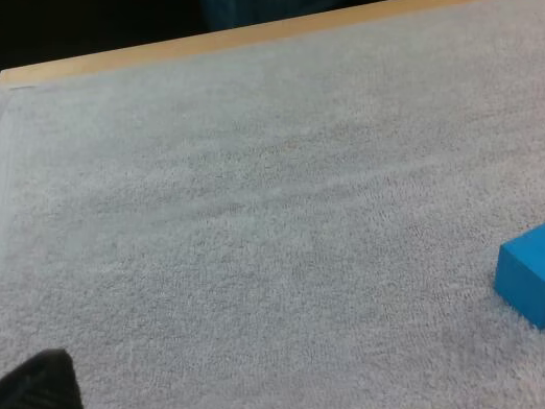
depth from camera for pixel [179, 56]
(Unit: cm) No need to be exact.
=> 65 cm
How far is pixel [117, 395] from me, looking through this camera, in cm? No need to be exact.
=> 36 cm
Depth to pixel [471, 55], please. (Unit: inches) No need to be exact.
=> 23 in
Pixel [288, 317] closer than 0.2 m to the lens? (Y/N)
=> N
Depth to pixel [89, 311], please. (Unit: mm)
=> 414 mm
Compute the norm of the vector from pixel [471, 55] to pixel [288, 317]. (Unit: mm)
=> 322 mm
